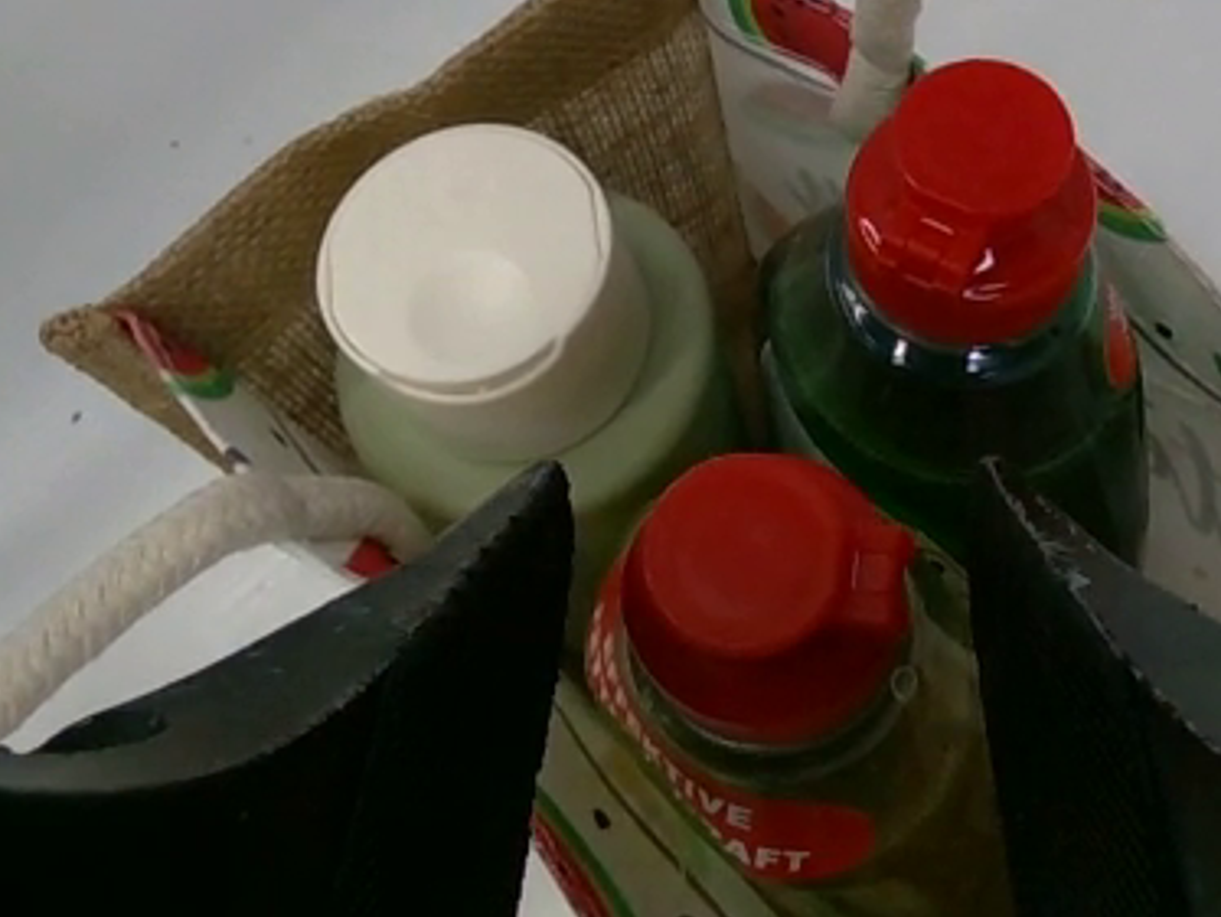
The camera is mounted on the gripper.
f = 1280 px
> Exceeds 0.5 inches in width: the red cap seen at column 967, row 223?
yes
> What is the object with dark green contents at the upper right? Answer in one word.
Bottle
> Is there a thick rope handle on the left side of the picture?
Yes, there is
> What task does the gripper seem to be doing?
Packing or unpacking a bag
